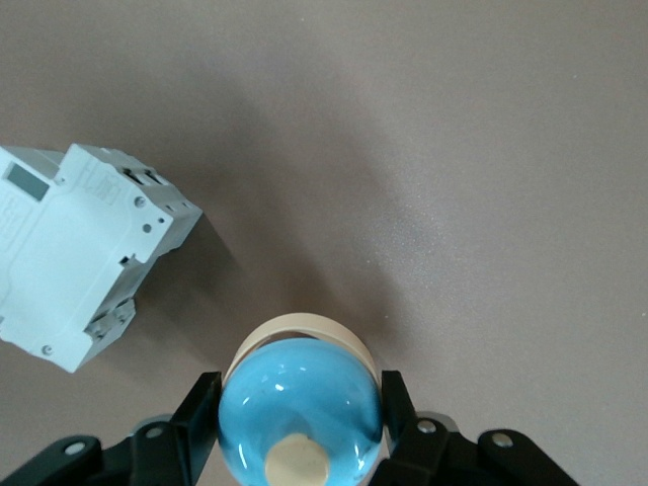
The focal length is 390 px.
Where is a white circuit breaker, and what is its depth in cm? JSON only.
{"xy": [91, 217], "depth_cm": 13.7}
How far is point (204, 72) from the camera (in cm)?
16.2
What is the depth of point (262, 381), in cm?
12.6
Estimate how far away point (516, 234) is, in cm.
17.4
